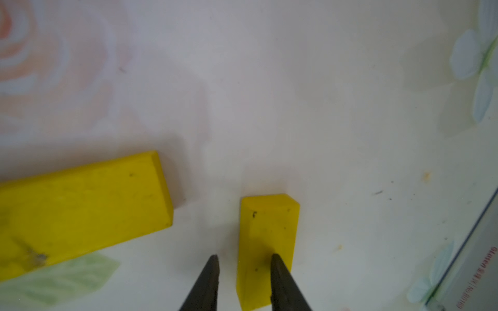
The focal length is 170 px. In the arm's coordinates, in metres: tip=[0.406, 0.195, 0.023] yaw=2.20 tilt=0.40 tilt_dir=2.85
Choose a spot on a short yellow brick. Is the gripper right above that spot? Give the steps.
Short yellow brick: at (266, 236)
Going straight down, the gripper lands at: (245, 262)
Error right in the image: about 0.010 m
Error up in the image: about 0.016 m
Image right, in the arm's axes = (cos(yaw), sin(yaw)) = (cos(2.20), sin(2.20)) = (-0.589, 0.808)
Image up, in the arm's axes = (-sin(yaw), cos(yaw)) = (-0.808, -0.589)
Move = error right * image right + error up * image up = 0.010 * (-0.589, 0.808) + 0.016 * (-0.808, -0.589) = (-0.019, -0.001) m
Target = tip + move = (0.406, 0.195) + (-0.019, -0.001) = (0.387, 0.194) m
Length of the move = sqrt((-0.019)^2 + (-0.001)^2) = 0.019 m
Lined up (within 0.02 m)? 0.019 < 0.02, so yes
